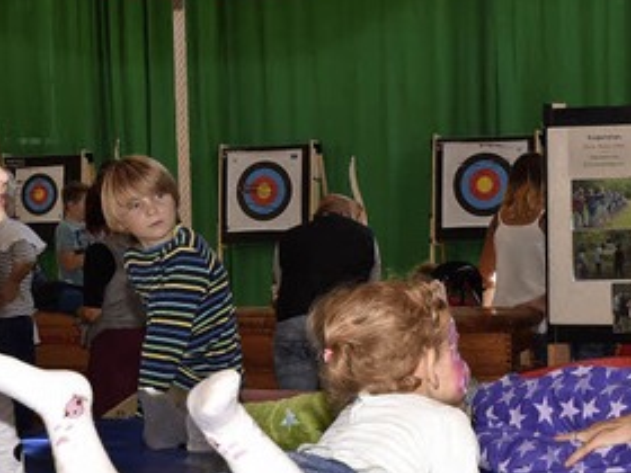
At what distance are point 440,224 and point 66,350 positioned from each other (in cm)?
240

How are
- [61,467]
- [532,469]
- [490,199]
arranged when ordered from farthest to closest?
[490,199] > [532,469] > [61,467]

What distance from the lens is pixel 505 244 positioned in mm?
6269

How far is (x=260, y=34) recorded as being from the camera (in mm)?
9516

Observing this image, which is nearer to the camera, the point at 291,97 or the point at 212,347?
the point at 212,347

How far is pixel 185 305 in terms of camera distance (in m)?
3.61

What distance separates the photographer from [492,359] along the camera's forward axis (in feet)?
19.5

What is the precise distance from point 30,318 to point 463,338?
1.76m

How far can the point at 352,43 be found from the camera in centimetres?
924

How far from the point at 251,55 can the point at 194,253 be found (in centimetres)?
603

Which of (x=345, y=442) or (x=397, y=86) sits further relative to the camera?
(x=397, y=86)

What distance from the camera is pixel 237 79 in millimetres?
9627

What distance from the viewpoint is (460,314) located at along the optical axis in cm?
603

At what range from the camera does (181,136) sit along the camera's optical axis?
3.89 meters

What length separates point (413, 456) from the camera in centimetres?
221

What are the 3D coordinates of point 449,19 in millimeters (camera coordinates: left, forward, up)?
(-849, 8919, 1377)

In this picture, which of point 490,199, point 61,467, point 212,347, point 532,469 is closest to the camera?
point 61,467

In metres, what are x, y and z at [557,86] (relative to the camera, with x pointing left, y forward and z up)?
(-1.47, 8.57, 0.91)

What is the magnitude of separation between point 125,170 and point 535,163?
9.72 ft

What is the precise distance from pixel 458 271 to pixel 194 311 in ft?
10.7

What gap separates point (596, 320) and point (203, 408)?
3.99 metres

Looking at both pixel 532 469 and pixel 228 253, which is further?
pixel 228 253

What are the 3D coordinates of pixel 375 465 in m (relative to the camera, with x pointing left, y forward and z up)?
(-0.09, 2.19, -0.35)
